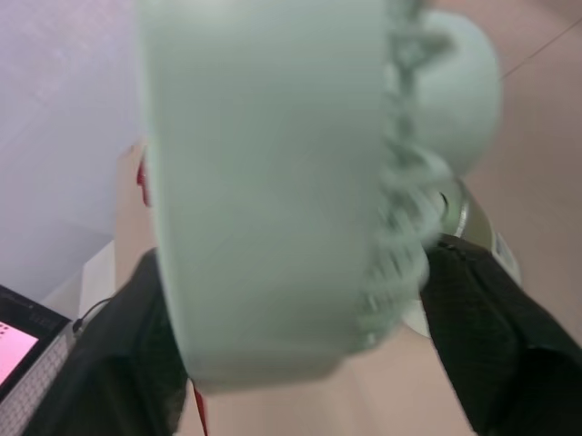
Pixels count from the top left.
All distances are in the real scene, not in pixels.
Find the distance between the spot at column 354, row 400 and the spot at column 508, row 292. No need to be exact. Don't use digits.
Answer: one hundred ninety-one millimetres
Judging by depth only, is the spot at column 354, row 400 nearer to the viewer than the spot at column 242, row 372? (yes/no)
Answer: no
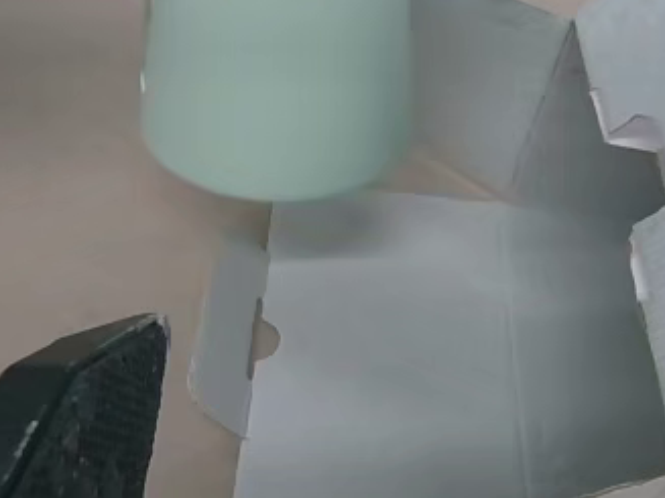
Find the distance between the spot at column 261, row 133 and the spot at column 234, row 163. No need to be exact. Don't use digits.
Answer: twelve millimetres
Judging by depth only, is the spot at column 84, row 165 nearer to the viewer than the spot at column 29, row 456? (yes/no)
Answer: no
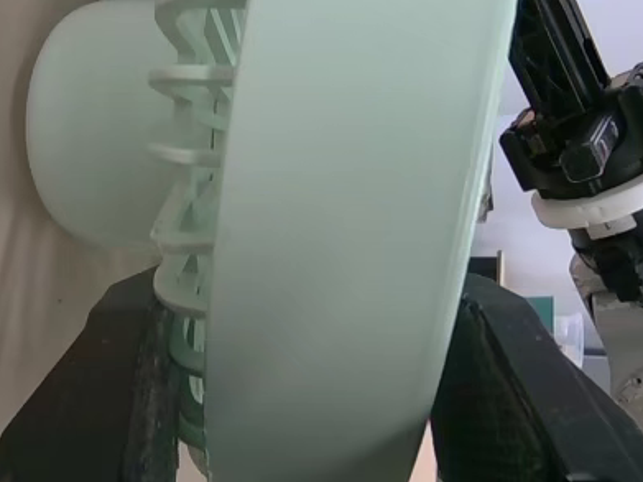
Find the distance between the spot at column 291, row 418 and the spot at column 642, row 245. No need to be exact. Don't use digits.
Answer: two hundred thirty-nine millimetres
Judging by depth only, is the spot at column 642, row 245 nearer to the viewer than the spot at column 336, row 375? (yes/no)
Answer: no
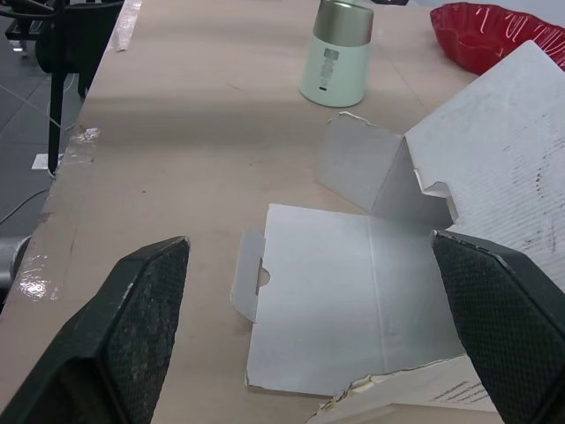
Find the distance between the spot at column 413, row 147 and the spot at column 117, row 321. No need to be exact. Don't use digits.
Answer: two hundred four millimetres
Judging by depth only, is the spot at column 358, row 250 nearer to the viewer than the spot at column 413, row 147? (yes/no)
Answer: no
